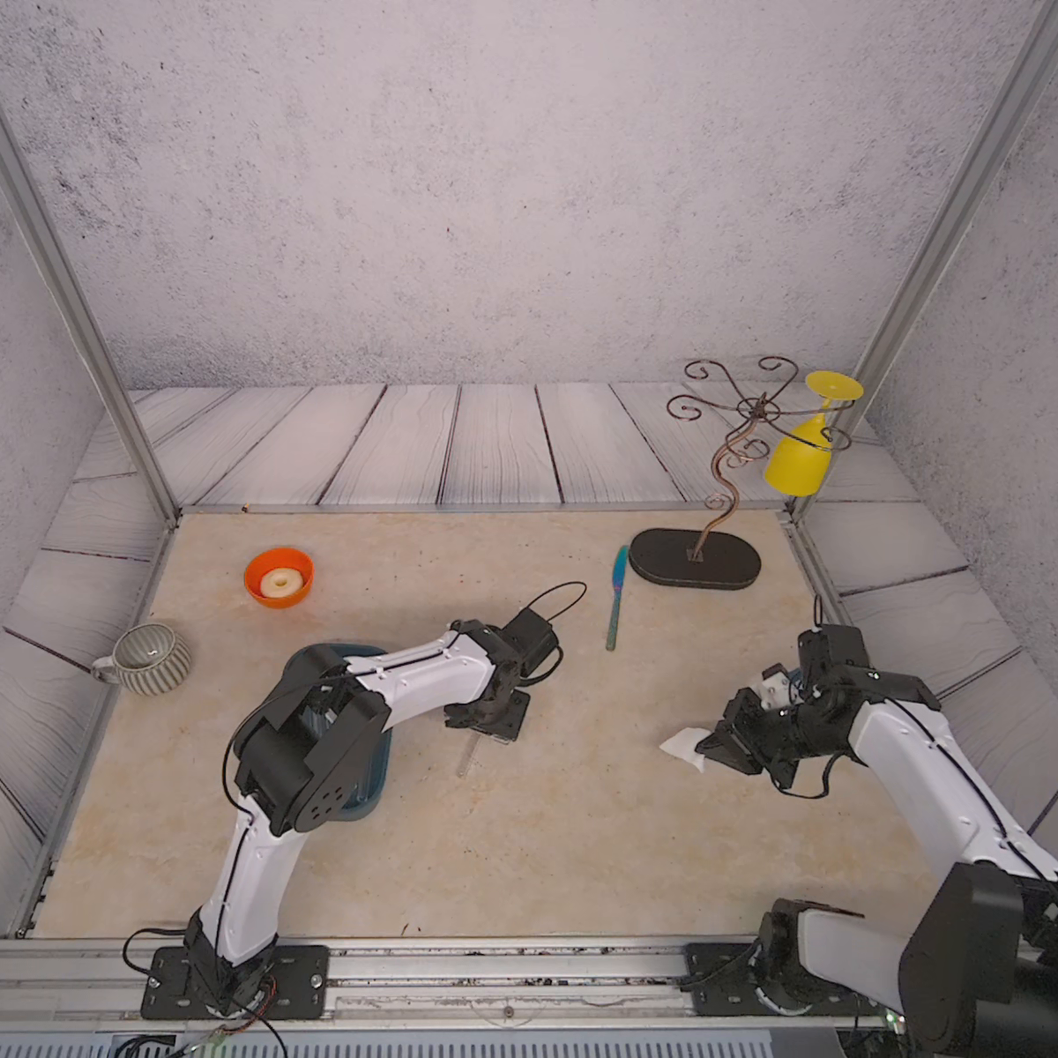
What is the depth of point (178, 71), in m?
0.763
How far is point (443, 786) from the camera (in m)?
0.902
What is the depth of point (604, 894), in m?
0.811
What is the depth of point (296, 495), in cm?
126.0
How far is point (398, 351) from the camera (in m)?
1.037
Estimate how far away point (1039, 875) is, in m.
0.418
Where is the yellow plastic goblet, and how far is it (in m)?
(799, 462), 0.990 m
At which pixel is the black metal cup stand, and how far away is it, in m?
(808, 421), 0.951 m
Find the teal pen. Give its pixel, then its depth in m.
(621, 569), 1.142 m
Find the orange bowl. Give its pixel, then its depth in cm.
(278, 578), 108.3 cm
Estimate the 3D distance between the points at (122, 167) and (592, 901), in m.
1.080
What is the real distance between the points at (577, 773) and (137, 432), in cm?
88.8
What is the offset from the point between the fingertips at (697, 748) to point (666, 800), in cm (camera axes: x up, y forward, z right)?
-8.4, 5.8, -2.1
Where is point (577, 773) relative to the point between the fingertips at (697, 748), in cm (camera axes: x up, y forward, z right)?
-5.7, 8.0, -13.4
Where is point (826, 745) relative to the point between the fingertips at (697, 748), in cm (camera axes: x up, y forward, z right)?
4.8, -15.3, 7.3
